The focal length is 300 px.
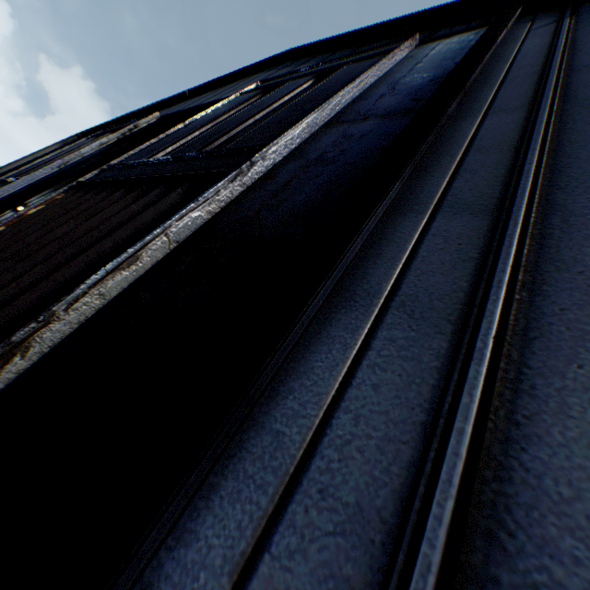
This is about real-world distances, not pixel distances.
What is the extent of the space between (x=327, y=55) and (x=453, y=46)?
6.92m

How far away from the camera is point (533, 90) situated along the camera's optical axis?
2.88 m

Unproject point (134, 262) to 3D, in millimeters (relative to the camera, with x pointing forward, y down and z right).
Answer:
(2432, -270, -1326)

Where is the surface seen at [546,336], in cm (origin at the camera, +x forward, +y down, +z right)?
(115, 16, 98)

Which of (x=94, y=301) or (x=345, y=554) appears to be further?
(x=94, y=301)

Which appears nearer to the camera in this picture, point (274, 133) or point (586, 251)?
point (586, 251)

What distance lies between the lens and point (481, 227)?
1701mm

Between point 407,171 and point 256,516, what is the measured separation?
2173mm

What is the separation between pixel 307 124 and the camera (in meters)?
3.89

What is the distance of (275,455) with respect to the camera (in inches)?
44.4

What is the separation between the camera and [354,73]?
549 cm

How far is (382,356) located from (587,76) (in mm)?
3602

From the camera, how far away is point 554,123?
2309mm

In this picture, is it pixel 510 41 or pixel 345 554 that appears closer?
pixel 345 554

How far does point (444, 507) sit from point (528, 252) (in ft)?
4.12

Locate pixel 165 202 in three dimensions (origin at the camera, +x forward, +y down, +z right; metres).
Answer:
(3.27, -1.03, -1.44)

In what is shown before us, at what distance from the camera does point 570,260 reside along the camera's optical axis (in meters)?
1.36

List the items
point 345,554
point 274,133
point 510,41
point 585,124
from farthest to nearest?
1. point 510,41
2. point 274,133
3. point 585,124
4. point 345,554

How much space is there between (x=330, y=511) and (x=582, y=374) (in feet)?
3.19

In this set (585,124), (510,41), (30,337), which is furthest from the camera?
(510,41)

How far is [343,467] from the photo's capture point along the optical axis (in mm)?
1028

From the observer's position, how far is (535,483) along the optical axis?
0.85 m

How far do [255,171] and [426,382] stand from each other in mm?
2925
